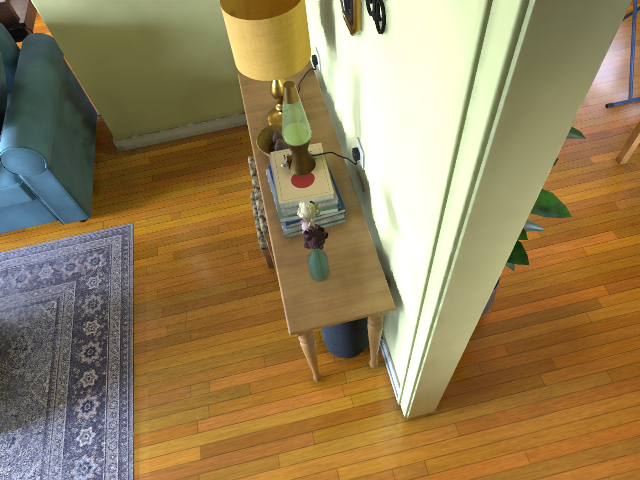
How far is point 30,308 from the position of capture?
257.1cm

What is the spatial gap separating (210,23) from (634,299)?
2.608m

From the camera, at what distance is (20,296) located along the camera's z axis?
2617mm

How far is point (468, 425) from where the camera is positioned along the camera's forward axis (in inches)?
81.75

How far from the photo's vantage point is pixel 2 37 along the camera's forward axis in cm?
263.3

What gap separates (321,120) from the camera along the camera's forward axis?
2137 millimetres

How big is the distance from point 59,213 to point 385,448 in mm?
2140

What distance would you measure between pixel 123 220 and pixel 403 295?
1.949 m

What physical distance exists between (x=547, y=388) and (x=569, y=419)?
0.479ft

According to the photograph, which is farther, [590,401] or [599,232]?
[599,232]

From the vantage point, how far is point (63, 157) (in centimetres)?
261.0

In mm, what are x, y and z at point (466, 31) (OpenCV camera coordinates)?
(215, -305, 701)

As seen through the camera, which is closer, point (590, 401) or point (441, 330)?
point (441, 330)

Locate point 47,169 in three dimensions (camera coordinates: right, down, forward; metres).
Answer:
(-1.378, -0.356, 2.418)

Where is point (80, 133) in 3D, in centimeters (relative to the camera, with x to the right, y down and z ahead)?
(-146.3, -65.1, 292.2)

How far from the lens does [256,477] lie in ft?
6.663

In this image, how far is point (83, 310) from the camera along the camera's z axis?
253.8 centimetres

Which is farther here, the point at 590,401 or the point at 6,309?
the point at 6,309

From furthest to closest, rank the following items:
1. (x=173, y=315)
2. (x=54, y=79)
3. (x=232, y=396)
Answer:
1. (x=54, y=79)
2. (x=173, y=315)
3. (x=232, y=396)

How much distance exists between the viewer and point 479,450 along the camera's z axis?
79.49 inches

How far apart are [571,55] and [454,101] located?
0.225m

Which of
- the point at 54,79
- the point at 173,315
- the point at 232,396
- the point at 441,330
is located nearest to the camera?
the point at 441,330

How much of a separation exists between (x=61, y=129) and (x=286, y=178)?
1637 mm
